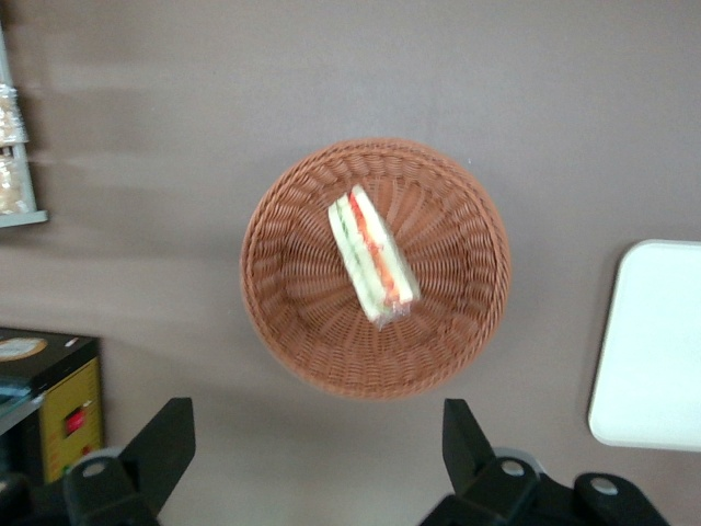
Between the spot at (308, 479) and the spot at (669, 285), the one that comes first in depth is the spot at (669, 285).
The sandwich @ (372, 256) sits 0.414m from the camera.
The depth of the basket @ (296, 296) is 0.517m.
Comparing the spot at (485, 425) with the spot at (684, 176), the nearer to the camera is the spot at (684, 176).
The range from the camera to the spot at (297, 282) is 0.513m.
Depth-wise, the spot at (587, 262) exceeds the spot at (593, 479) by 0.408m.
